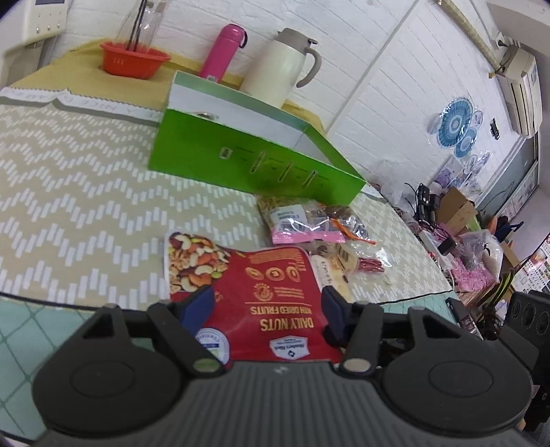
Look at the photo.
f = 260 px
Operator: Taking depth into account, what's the distance between the point at <283, 272> and the point at <273, 80>? Use millimetres. No need to be exact. Just the number.
Robot: 567
Operator: Who's farther from the camera here, the point at <283, 272> or the point at <340, 168>?
Robot: point at <340, 168>
Operator: Estimate depth: the point at <142, 63>. Use millimetres. No need to be exact. Just the number.
Robot: 391
Operator: How far away does the point at <130, 286> sit from the point where this was shot? Use millimetres. No need to be exact. Just the number.
Robot: 139
Operator: Which is the more distant of the point at <111, 70> and the point at <78, 279>?
Robot: point at <111, 70>
